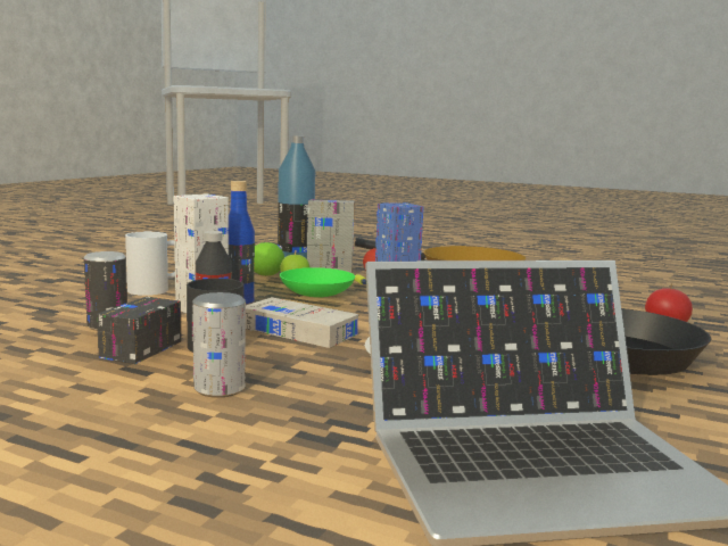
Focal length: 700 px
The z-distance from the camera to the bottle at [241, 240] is 129 cm.
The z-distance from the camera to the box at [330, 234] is 157 cm.
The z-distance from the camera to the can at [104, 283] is 109 cm.
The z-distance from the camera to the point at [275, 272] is 155 cm.
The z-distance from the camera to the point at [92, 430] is 76 cm.
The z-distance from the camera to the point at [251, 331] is 115 cm.
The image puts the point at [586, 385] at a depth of 83 cm.
